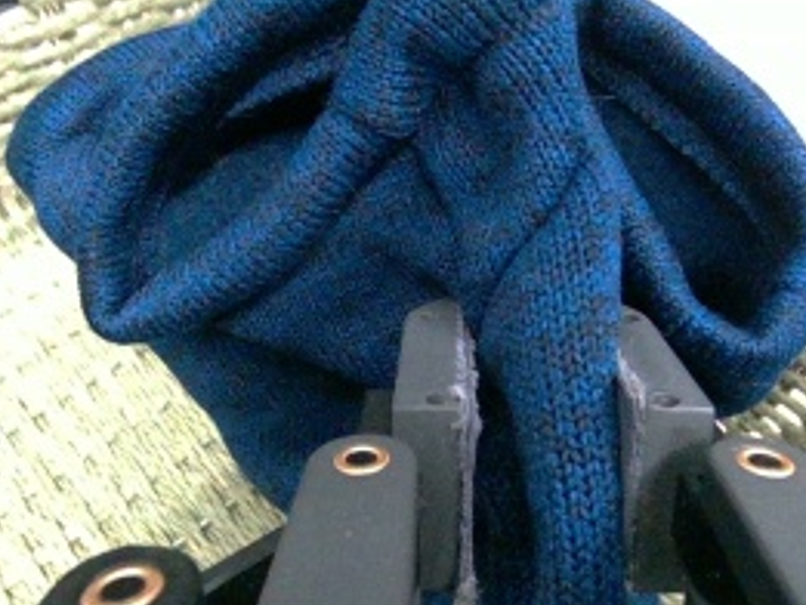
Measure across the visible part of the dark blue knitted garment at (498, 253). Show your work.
Actual span ≈ 12.2 cm
Endpoints: (257, 480), (714, 51)
Span in pixels = √((714 - 257)² + (480 - 51)²) = 627 px
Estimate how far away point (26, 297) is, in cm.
27.1
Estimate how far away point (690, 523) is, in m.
0.075
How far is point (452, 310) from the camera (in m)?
0.101
